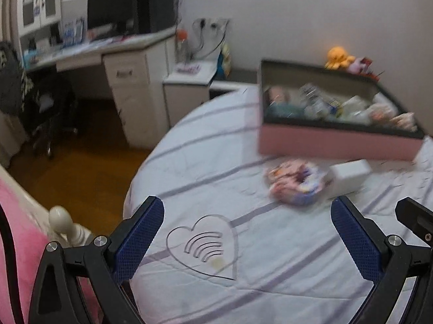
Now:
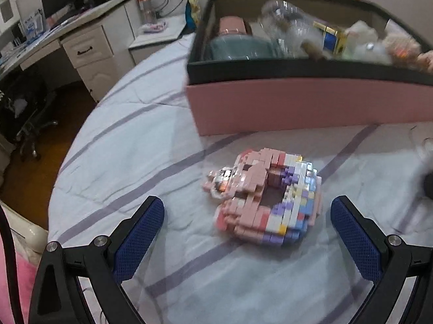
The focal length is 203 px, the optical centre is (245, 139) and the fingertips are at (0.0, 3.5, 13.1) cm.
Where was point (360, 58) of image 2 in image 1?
[350, 120]
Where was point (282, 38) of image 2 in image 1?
[306, 107]
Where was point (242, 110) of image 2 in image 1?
[284, 141]
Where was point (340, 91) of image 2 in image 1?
[335, 137]
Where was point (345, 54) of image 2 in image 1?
[342, 117]
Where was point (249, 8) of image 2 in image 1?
[285, 78]
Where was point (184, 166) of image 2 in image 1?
[251, 166]
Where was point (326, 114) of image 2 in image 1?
[327, 149]
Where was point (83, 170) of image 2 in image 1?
[179, 159]
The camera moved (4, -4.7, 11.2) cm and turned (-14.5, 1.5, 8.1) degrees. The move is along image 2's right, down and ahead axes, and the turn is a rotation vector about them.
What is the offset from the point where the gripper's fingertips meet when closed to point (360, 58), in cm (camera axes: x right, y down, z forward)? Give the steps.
In image 1: (350, 120)
Lens distortion: too large to triangulate
Depth ≈ 14.7 cm
Right of the camera ≈ 10.1 cm
Down from the camera ≈ -7.1 cm
From the fingertips = (right, down, depth) - fingertips = (10.1, -7.1, 14.7) - (0.0, 3.5, 13.1) = (10.1, -10.6, 1.6) cm
Would the fingertips close on that exact spot? no
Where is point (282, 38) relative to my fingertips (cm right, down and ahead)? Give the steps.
In image 1: (306, 107)
Lens distortion: too large to triangulate
Depth ≈ 11.1 cm
Right of the camera ≈ 2.3 cm
Down from the camera ≈ -6.1 cm
From the fingertips = (right, down, depth) - fingertips = (2.3, -6.1, 11.1) - (0.0, 3.5, 13.1) = (2.3, -9.6, -2.0) cm
Would the fingertips close on that exact spot? no
